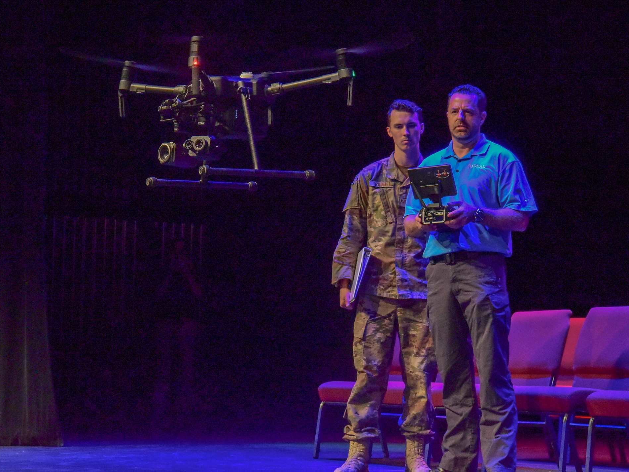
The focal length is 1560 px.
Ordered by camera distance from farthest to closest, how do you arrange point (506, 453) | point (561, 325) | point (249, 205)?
point (249, 205) → point (561, 325) → point (506, 453)

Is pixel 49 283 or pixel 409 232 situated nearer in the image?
pixel 409 232

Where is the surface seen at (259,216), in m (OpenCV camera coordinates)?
(-0.40, -0.14, 11.28)

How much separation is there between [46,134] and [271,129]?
2.07 meters

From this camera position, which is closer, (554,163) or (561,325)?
(561,325)

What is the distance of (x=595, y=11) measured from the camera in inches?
373

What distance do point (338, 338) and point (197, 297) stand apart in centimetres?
104

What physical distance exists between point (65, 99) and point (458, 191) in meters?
5.26

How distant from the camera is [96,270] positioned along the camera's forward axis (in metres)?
10.5

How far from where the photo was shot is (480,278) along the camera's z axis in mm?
5225

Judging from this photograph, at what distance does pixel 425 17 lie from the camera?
1080 cm

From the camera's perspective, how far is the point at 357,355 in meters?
6.39

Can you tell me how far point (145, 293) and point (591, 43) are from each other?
11.5ft

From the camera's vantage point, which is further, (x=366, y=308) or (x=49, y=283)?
(x=49, y=283)

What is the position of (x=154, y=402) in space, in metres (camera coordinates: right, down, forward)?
(-1.09, 1.13, 10.57)

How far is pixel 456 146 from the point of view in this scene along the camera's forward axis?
5.76 metres

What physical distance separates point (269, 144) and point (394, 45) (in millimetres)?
4296

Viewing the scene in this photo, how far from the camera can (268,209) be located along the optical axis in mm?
11314

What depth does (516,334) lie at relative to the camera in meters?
8.28

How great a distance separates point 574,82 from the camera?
9.59 meters

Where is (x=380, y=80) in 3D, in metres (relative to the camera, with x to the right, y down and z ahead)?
(0.46, -1.10, 11.05)

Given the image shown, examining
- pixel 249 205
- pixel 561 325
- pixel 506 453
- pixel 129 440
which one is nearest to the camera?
pixel 506 453

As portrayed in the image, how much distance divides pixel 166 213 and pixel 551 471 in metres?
4.37
